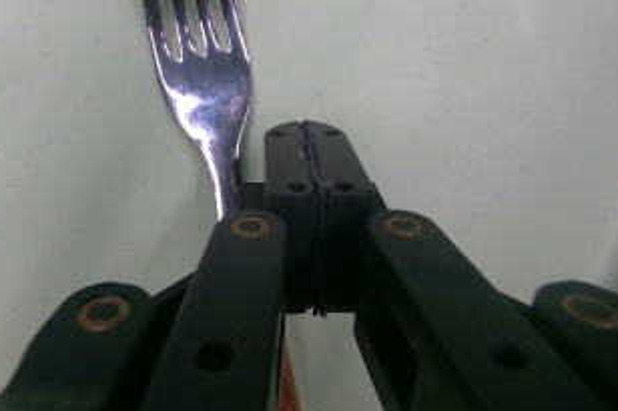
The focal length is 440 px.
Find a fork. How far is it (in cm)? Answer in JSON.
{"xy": [203, 71], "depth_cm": 11.6}
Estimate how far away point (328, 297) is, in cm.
8.4
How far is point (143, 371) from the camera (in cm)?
5.6
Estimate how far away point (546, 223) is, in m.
0.127
